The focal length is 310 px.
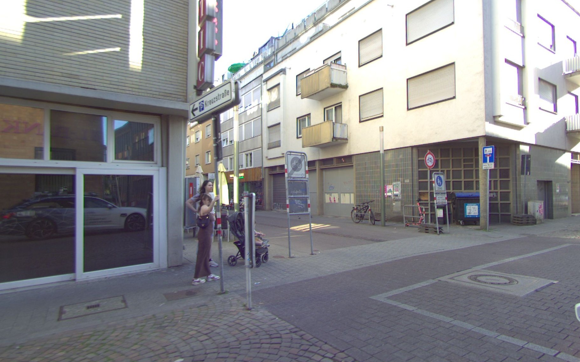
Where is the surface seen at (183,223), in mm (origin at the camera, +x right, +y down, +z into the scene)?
(-2288, 888, 6735)

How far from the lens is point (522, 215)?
14.0 meters

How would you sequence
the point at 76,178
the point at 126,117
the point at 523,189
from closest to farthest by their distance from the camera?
the point at 76,178 < the point at 126,117 < the point at 523,189

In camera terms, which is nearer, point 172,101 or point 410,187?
point 172,101

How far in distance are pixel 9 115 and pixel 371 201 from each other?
17.5 metres

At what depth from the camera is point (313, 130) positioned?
19.3 m

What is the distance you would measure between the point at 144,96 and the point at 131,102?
294mm

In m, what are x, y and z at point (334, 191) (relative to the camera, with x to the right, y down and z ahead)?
(2.94, 0.62, 20.45)

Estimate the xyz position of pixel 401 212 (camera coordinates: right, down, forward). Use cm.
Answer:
(481, 132, 1351)

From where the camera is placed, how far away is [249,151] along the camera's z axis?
30058 mm

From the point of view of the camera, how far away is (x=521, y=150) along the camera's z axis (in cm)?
1475

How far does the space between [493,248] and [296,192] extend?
17.3 ft

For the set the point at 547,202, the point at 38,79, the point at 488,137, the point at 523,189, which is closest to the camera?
the point at 38,79

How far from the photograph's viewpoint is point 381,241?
9511 mm

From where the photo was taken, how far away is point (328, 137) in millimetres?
18097

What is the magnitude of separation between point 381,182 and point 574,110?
45.7 ft

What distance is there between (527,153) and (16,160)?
1891 cm

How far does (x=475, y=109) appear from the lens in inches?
498

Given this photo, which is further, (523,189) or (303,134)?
(303,134)

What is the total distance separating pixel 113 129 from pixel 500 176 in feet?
51.7

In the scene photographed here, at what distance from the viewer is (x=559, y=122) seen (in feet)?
56.5

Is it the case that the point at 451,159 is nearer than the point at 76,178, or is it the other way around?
the point at 76,178

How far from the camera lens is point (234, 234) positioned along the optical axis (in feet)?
22.4
